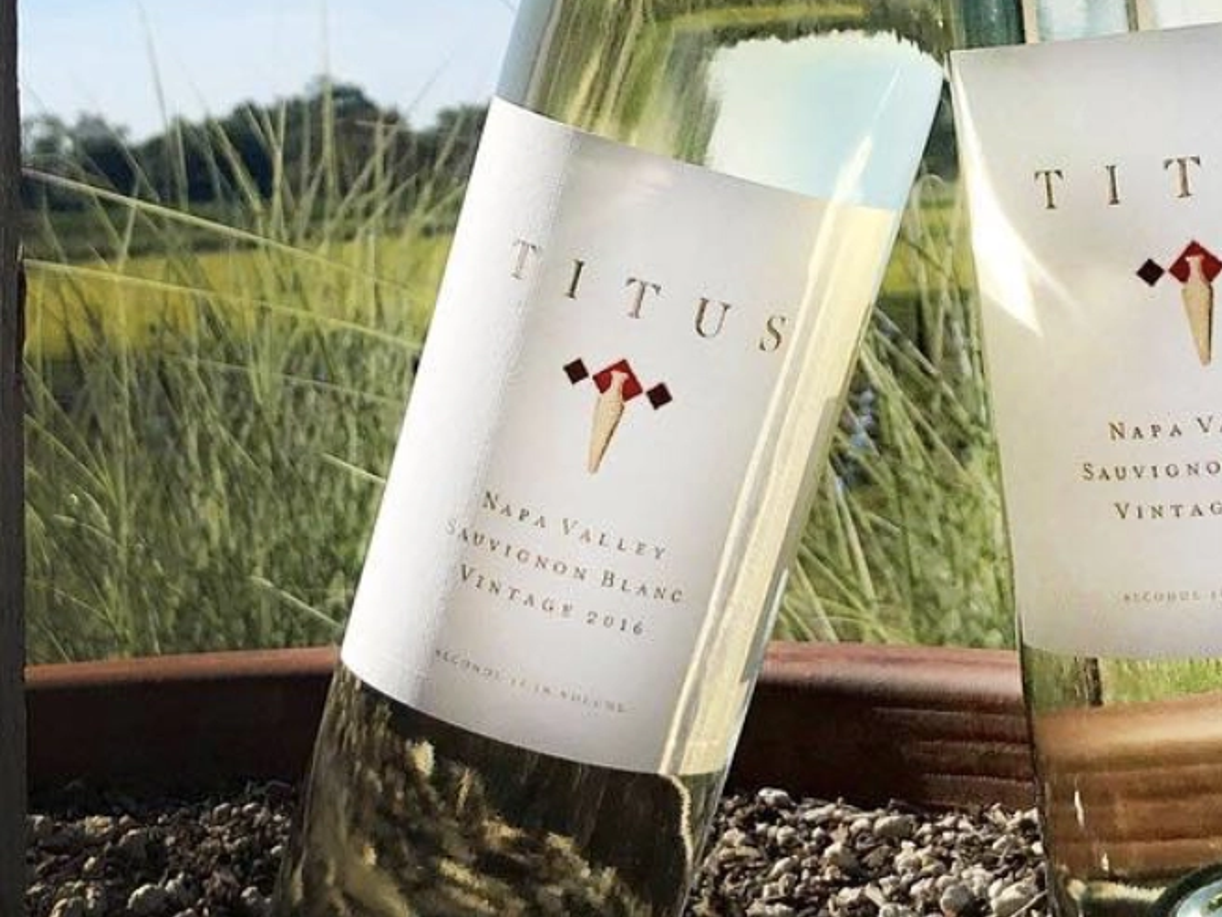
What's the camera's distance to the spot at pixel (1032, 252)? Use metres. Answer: 0.619
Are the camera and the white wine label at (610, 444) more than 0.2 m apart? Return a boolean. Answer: True
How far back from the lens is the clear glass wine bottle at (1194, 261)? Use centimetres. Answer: 61.0
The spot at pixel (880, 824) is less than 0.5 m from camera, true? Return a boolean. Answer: False
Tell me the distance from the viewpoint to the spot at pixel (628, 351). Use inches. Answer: 23.9
